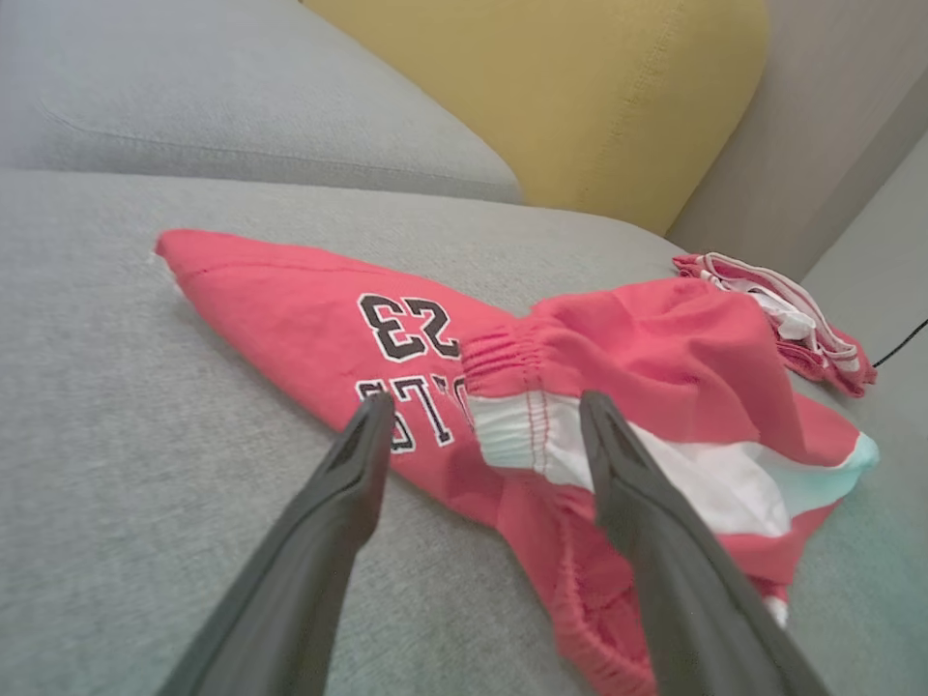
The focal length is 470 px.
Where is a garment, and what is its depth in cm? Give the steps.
Location: (825, 356)
Edges: (709, 253), (864, 386)
Apparent size = √((864 - 709)² + (386 - 253)²) = 204 px
True size ≈ 16.5 cm
Depth = focal length × true size / apparent size = 470 × 16.5 / 204 = 38.0 cm
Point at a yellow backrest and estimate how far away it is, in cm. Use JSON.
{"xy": [601, 85], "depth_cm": 62.1}
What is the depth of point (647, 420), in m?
0.133
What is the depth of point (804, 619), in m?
0.188
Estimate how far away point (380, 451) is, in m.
0.091
